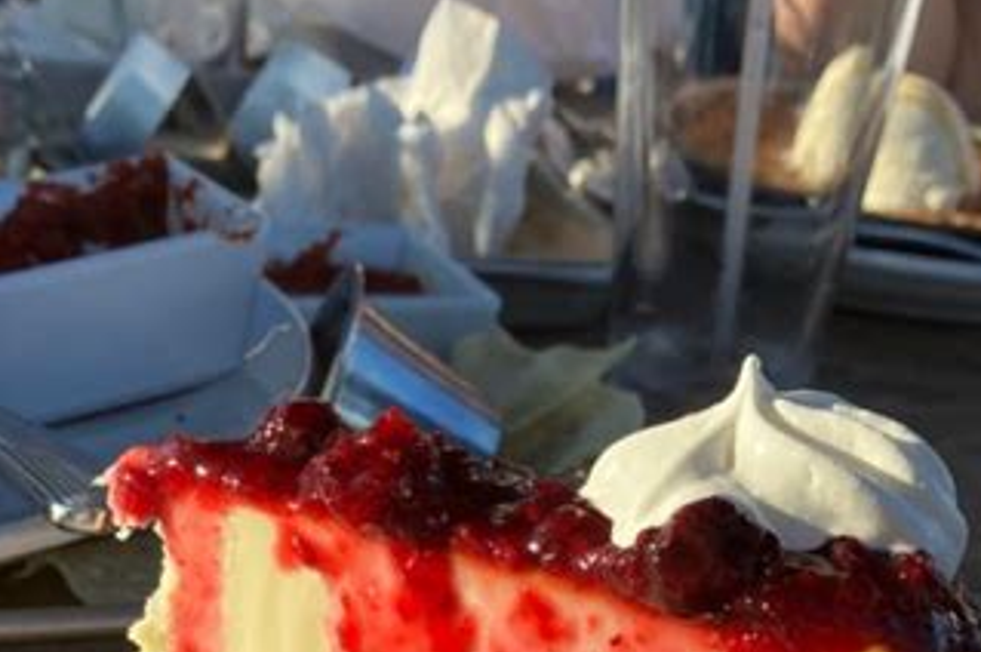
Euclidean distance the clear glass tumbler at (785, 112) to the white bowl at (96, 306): 7 inches.
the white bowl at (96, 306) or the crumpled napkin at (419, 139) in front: The white bowl.
